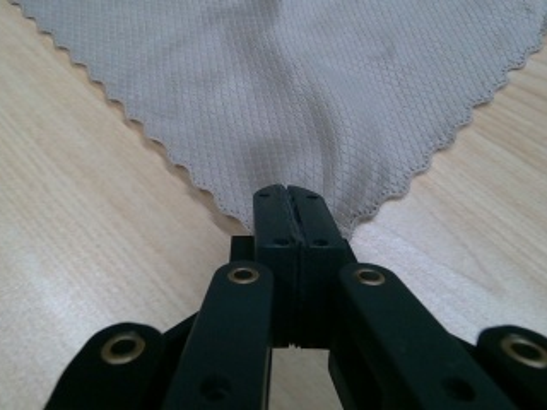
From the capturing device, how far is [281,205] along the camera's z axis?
3.73 inches

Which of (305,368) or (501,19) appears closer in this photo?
(305,368)

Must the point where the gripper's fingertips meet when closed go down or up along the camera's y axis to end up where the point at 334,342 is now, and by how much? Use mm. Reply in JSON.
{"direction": "down", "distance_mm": 22}

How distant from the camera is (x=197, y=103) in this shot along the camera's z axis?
14.6 cm

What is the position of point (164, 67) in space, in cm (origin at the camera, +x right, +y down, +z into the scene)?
(-4.6, -5.8, 15.3)

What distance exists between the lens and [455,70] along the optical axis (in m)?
0.157

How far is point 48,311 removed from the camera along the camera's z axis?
0.111 meters

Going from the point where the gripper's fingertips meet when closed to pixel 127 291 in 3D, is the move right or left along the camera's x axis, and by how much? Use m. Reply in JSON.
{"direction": "left", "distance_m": 0.049}

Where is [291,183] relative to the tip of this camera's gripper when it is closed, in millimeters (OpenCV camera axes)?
(3, -14, 12)

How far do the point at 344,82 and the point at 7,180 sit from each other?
133 millimetres

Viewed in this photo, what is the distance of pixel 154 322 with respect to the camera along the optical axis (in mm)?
112

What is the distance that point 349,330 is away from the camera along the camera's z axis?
68 mm

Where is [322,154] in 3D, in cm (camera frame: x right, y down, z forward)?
(1.8, -1.9, 13.8)

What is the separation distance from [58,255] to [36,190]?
0.091ft

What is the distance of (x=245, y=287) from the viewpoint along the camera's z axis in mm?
68

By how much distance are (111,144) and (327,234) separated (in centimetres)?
9.6

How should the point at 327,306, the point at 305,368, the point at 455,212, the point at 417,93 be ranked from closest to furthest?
1. the point at 327,306
2. the point at 305,368
3. the point at 455,212
4. the point at 417,93

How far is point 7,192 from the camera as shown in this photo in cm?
12.8

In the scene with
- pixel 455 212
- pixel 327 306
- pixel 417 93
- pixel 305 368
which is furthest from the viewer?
pixel 417 93

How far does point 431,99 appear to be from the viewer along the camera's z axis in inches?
5.94

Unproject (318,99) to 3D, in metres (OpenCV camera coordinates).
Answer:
(0.018, -0.041, 0.147)

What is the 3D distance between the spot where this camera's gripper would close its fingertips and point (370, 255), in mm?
32

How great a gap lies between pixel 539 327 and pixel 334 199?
7.2cm

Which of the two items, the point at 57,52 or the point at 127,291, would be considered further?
the point at 57,52

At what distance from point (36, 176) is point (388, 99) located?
0.137 m

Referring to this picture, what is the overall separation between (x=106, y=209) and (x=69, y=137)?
3.6 cm

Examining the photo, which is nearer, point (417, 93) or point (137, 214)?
point (137, 214)
